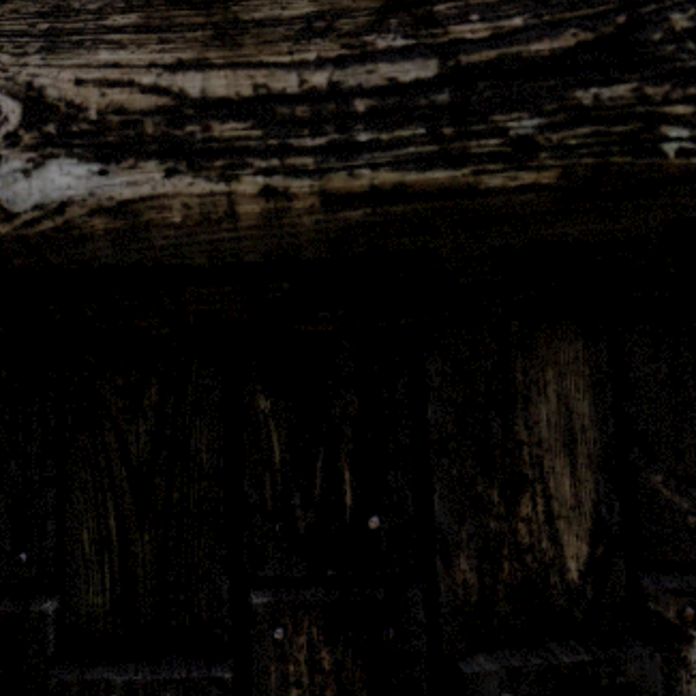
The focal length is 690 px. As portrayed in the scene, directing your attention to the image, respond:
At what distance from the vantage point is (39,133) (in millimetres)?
722

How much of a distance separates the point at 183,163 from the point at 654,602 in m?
0.75

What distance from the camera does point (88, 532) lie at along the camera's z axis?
35.8 inches

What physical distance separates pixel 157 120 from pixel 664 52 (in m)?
0.55

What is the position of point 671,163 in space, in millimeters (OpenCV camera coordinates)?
(336, -201, 756)

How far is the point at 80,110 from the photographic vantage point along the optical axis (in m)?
0.72

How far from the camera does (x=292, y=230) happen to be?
2.49 ft

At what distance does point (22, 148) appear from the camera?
72cm

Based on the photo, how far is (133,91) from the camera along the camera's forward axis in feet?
2.36

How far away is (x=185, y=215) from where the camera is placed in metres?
0.75

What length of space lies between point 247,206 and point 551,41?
375 millimetres

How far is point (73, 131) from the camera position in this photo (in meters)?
0.72

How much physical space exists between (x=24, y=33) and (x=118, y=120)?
20cm

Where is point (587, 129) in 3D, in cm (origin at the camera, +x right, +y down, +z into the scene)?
(25, -24, 74)

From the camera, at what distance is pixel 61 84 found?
2.36 feet

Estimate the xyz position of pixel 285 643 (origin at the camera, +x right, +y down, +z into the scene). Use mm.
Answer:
(-85, 352, 924)
